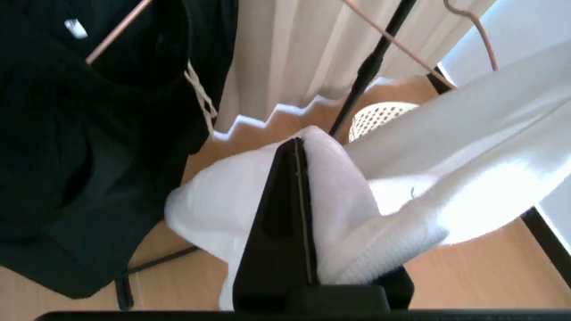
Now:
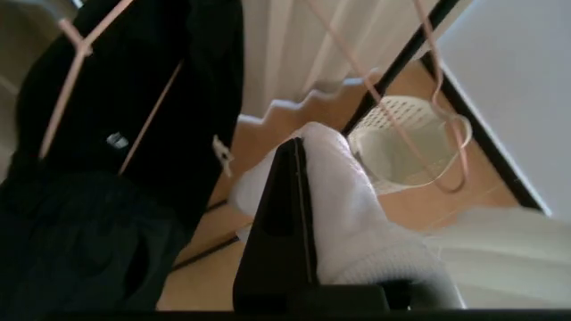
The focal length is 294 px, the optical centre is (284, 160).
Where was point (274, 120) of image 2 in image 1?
[276, 124]
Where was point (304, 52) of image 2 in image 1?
[308, 50]
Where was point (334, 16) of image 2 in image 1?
[337, 12]
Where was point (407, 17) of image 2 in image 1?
[413, 23]
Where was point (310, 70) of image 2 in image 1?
[313, 72]
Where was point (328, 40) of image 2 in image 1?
[332, 40]
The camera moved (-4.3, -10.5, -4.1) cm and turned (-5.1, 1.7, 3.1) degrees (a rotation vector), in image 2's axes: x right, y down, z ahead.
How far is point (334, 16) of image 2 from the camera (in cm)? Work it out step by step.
Match in image 1: (337, 12)
Lens distortion: small
Without the rotation = (337, 12) rotated by (5.1, -1.7, -3.1) degrees = (321, -24)
Shift in y = -24 − 16 = -40 px
Pixels from centre = -24 − 160 = -184 px
Depth = (focal length × move down − pixels from centre × move ahead) / shift = (294 × (-10.5) − (-184) × (-4.1)) / (-40) = (-3087 − 754.4) / (-40) = -3841.4 / (-40) = 96.0 cm
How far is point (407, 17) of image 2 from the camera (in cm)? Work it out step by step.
Match in image 1: (413, 23)
Lens distortion: small
Without the rotation = (413, 23) rotated by (5.1, -1.7, -3.1) degrees = (400, -15)
Shift in y = -15 − 17 = -32 px
Pixels from centre = -15 − 160 = -175 px
Depth = (focal length × move down − pixels from centre × move ahead) / shift = (294 × (-10.5) − (-175) × (-4.1)) / (-32) = (-3087 − 717.5) / (-32) = -3804.5 / (-32) = 118.9 cm
